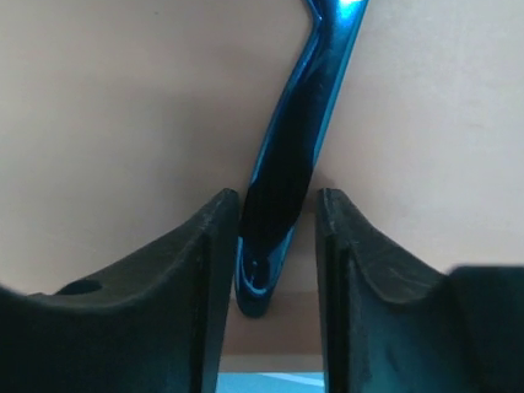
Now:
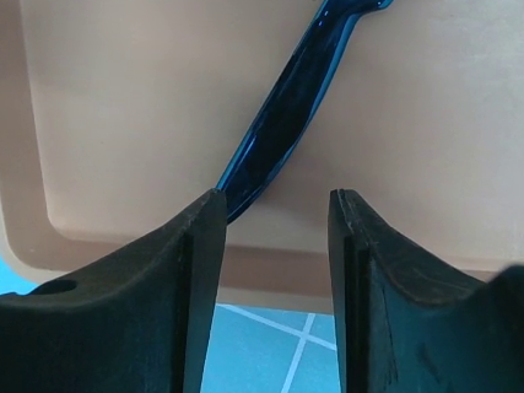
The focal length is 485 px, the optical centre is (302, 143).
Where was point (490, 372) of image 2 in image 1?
on the gripper
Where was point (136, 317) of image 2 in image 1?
on the gripper
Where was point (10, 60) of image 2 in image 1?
out of view
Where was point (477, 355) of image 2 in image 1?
on the gripper
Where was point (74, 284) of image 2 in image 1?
on the gripper
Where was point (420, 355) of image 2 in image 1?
on the gripper
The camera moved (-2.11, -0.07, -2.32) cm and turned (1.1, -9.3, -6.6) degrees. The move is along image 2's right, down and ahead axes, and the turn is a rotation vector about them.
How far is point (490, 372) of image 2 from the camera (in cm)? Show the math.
Match in image 1: it moves with the camera, so can't triangulate
Depth by eye ≈ 4.3 cm
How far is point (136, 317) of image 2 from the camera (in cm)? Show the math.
Match in image 1: it moves with the camera, so can't triangulate
Depth by eye ≈ 6.7 cm
